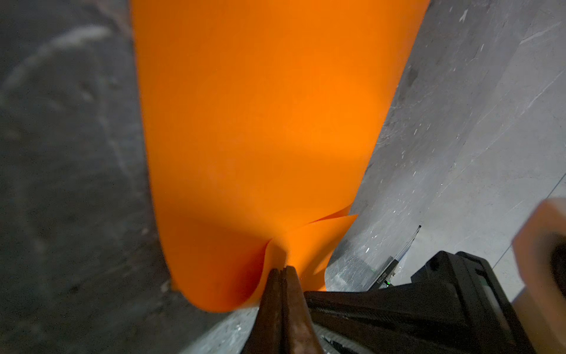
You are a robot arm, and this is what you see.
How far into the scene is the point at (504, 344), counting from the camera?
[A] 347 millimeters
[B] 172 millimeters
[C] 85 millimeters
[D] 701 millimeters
[C] 85 millimeters
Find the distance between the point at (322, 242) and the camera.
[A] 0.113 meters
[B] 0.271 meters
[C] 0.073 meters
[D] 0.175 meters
[A] 0.113 meters
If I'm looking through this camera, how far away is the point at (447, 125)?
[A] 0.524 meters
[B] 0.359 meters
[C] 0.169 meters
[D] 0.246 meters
[D] 0.246 meters
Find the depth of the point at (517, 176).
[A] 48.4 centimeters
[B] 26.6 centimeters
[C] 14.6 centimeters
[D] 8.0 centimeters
[A] 48.4 centimeters
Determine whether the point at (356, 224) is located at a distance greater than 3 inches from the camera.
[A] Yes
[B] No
[A] Yes
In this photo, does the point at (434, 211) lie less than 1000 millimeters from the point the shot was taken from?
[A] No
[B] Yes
[B] Yes
